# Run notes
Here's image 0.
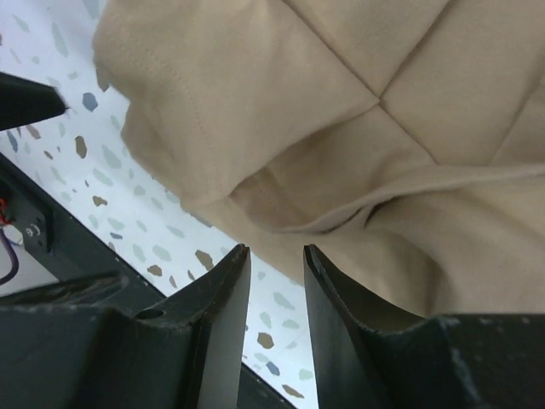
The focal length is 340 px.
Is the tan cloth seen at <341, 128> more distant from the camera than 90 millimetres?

yes

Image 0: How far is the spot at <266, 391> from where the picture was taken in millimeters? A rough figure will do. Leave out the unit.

290

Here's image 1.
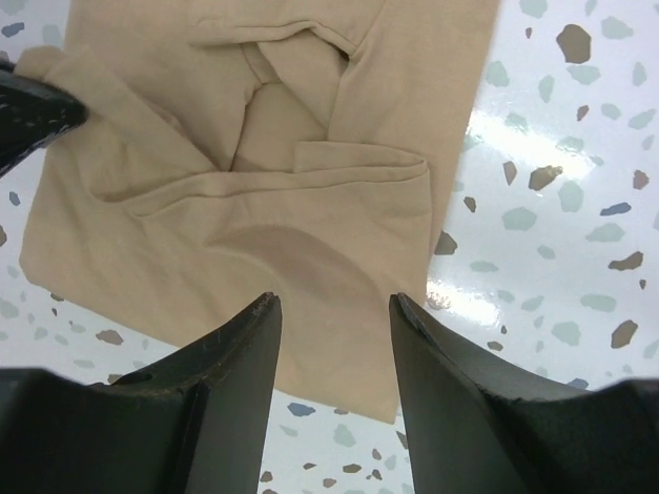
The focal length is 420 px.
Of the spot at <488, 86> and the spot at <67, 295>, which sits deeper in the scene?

spot at <67, 295>

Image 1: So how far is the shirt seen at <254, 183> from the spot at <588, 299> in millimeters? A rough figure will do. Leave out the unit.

217

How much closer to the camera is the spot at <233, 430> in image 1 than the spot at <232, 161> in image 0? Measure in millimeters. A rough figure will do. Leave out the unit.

51

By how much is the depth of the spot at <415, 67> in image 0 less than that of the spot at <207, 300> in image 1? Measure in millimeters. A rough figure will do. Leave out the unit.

155

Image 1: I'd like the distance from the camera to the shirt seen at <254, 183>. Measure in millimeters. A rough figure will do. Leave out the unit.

252

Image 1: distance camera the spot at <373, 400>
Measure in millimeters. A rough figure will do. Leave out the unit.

261

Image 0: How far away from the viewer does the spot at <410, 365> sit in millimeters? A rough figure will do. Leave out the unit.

39

